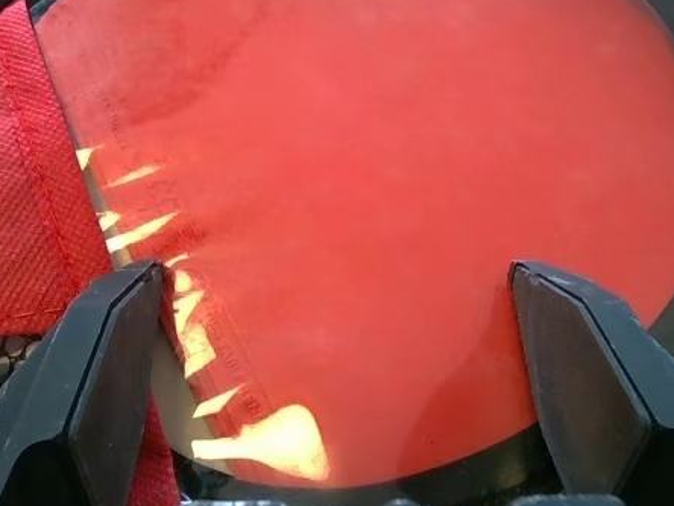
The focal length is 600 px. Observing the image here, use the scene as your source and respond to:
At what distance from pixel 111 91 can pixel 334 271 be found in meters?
0.065

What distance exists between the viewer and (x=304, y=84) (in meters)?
0.139

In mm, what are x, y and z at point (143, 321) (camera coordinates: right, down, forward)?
(-34, 12, 104)

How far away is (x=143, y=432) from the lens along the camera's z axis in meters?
0.106

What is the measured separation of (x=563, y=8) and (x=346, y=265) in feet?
0.305

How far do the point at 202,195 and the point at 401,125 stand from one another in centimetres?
4.8

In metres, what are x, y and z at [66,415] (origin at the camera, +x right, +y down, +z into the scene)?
(-0.034, 0.020, 0.072)

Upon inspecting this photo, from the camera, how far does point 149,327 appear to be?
4.20 inches

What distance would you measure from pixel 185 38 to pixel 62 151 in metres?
0.042

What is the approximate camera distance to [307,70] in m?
0.141

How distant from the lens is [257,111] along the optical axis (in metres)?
0.135

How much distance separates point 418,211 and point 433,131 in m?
0.021

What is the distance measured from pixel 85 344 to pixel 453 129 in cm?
9.4

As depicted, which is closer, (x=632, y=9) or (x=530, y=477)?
(x=530, y=477)

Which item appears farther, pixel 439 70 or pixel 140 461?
pixel 439 70

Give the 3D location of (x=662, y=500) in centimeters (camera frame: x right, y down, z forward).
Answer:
(4.2, 3.2, 8.0)

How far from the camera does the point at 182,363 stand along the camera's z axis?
115 millimetres

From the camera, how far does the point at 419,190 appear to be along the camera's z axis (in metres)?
0.134

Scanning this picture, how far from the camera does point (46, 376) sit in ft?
0.257

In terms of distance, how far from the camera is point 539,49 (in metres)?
0.152
